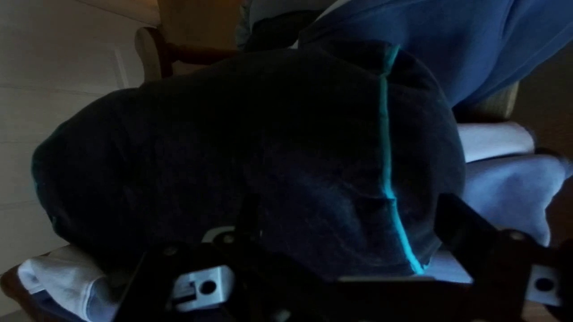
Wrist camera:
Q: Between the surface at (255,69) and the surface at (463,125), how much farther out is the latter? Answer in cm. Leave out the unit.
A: 7.6
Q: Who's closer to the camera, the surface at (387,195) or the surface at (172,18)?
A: surface at (387,195)
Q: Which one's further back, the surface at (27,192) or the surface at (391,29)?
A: surface at (27,192)
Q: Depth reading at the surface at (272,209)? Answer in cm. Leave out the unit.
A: 18.3
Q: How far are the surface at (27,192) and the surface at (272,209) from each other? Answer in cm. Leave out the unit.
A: 106.1
